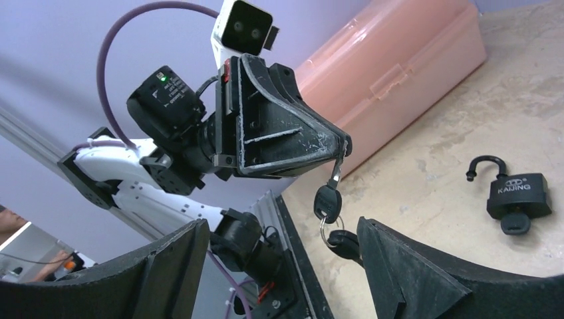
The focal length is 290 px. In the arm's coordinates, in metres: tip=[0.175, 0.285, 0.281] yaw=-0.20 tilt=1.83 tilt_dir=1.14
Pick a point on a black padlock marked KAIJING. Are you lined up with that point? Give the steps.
Black padlock marked KAIJING: at (512, 193)
Spot straight below the gripper: below the picture
Offset right in the picture ≈ 0.144 m
Offset up in the picture ≈ 0.154 m
Picture right, in the arm's axes = (cos(yaw), sin(yaw)) = (cos(-0.20), sin(-0.20)) = (0.980, -0.199)
Picture up, in the arm's axes = (-sin(yaw), cos(yaw)) = (0.199, 0.980)
Move = offset right × picture right + offset up × picture up = 0.144 × (0.980, -0.199) + 0.154 × (0.199, 0.980) = (0.172, 0.122) m
Target = tip + move = (0.175, 0.285) + (0.172, 0.122) = (0.347, 0.407) m
Length of the move = √(0.172² + 0.122²) = 0.211 m
Lined up (within 0.02 m)? 0.211 ≥ 0.02, so no
